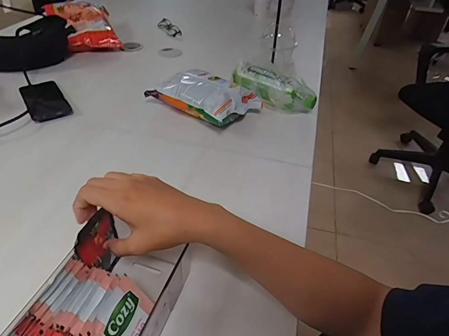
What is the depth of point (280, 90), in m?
0.690
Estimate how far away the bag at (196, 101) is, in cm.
68.8
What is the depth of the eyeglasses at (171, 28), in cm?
104.2
